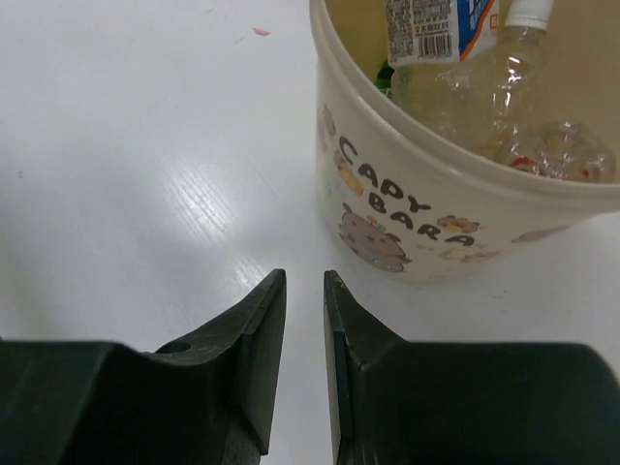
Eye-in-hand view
Work out how far the blue-and-white label at (436, 23) is from the camera's viewpoint. I need it in inches. Round it. about 9 in
Estimate how far from the lens the bin at (387, 194) is. I need it in inches. Round it. about 9 in
What's the 3D distance the blue-and-white label at (436, 23) to the bin at (387, 194) (inches)? Round it. about 4 in
Which one is deeper in the image, the surface at (482, 330) or the surface at (197, 33)? the surface at (197, 33)
